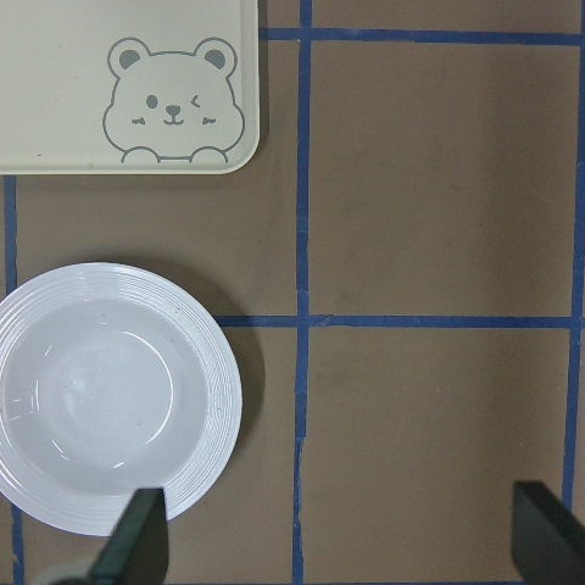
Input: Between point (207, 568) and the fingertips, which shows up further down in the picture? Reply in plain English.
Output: Point (207, 568) is further down in the picture.
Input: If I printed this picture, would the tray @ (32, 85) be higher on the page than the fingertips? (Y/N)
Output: Y.
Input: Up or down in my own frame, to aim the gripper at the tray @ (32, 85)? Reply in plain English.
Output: To aim directly at the tray @ (32, 85), the end effector must shift, in its own frame, up.
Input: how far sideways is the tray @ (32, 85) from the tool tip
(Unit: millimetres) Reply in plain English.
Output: I need to move sideways to line up with the tray @ (32, 85), and the move is 227 millimetres to the left.
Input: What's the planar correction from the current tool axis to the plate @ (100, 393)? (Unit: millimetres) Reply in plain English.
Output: The alignment correction needed for the plate @ (100, 393) in the gripper's frame is 177 millimetres to the left and 63 millimetres down.
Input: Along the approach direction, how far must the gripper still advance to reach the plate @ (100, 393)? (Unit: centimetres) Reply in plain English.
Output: In the pointing direction, the distance still to close between the jaws and the plate @ (100, 393) is 31.5 centimetres.
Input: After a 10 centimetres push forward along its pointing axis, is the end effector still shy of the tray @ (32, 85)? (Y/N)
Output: Y
